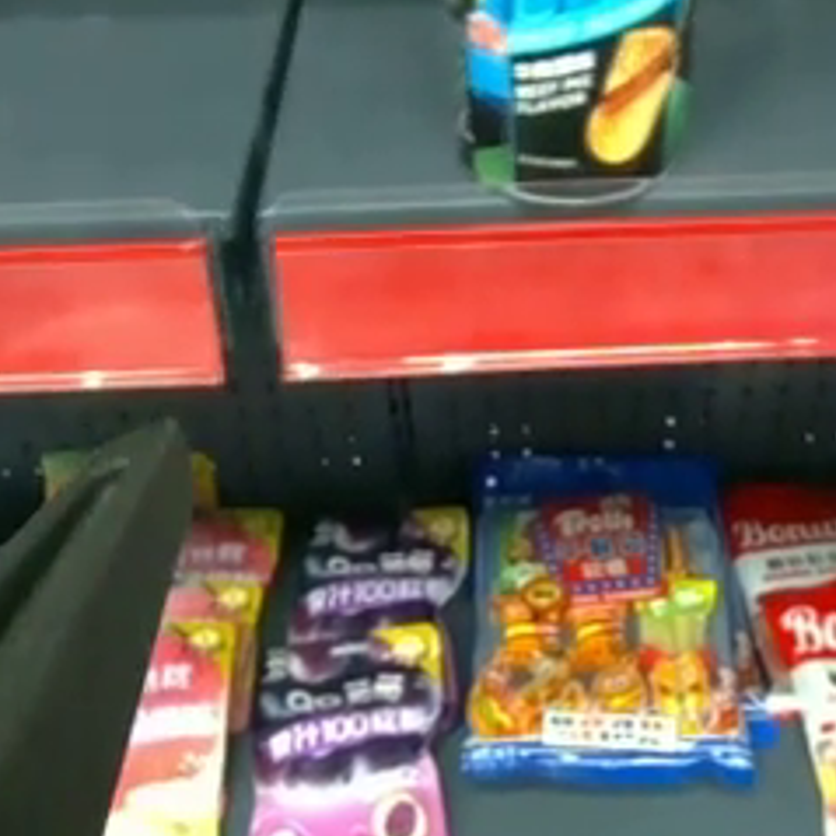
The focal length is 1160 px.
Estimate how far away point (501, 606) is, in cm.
69.9
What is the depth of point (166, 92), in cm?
37.5
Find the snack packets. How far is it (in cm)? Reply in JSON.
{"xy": [610, 624], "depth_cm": 69.1}
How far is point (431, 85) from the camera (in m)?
0.371
